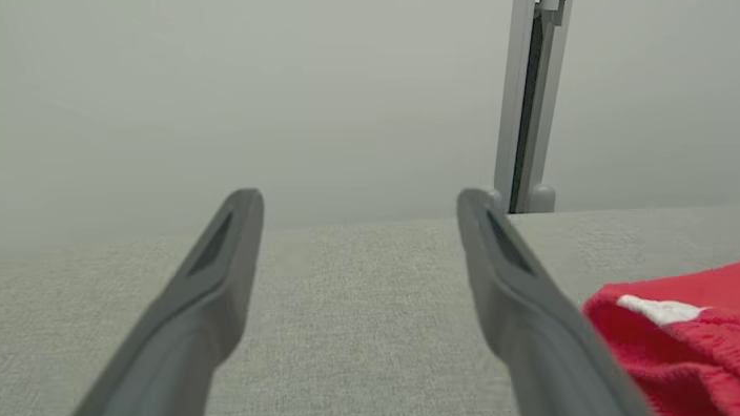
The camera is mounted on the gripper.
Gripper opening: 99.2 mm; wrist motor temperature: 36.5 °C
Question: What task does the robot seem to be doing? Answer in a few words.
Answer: Possibly handling a cloth

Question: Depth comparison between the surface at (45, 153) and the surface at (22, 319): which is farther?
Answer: The surface at (45, 153).

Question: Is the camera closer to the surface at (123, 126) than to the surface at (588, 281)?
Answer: No.

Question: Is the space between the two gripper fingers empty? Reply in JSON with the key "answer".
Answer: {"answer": "yes"}

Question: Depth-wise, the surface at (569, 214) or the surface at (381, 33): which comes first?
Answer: The surface at (569, 214).

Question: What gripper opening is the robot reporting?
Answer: The gripper opening is 99.2 mm.

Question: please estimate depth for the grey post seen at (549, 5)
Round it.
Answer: 68 cm.

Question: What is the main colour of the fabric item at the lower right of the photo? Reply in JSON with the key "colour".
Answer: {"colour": "red"}

